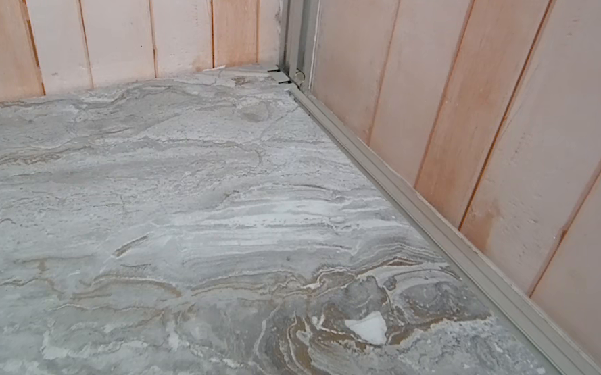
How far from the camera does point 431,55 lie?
376mm

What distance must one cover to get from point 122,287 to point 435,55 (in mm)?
285

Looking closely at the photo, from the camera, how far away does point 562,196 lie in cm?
31.0

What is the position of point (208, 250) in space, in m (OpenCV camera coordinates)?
(-0.059, 0.036, 0.277)

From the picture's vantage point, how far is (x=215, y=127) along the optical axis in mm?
385

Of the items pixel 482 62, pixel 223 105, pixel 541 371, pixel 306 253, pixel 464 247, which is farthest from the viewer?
pixel 223 105

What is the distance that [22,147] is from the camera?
33.5cm

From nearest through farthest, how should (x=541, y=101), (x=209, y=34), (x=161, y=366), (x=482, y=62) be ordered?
(x=161, y=366) < (x=541, y=101) < (x=482, y=62) < (x=209, y=34)

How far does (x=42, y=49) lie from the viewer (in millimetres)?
415

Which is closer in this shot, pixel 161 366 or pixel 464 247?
pixel 161 366

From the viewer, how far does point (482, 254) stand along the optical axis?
37.0 cm

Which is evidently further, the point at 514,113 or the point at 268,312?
the point at 514,113

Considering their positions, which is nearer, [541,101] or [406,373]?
[406,373]

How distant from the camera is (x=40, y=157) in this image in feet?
1.082

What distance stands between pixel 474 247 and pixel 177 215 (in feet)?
0.747

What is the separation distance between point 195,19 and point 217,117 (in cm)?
14.1

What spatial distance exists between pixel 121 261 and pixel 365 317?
144 mm

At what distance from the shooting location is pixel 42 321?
225mm

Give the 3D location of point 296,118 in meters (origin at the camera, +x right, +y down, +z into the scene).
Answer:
(-0.007, -0.058, 0.407)

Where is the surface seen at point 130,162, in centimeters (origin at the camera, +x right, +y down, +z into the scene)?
(-13.4, -1.8, 33.6)

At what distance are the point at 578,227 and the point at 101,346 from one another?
28.6cm

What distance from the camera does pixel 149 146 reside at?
35.3 centimetres

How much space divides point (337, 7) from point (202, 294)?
0.329m
